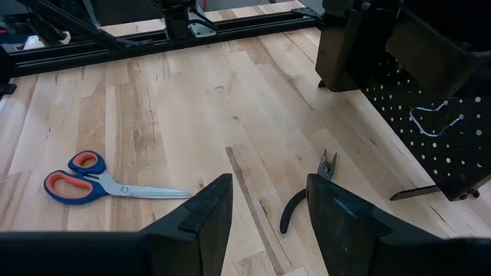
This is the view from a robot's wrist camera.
After rotating the image 180 degrees, does the orange-handled scissors at (x=89, y=178) appear to the left of the dark-handled pliers at (x=292, y=206)? Return JSON.
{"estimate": "no"}
When adding a border on one side to centre the orange-handled scissors at (x=89, y=178), which side gets the border, left or right? Return JSON.
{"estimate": "left"}
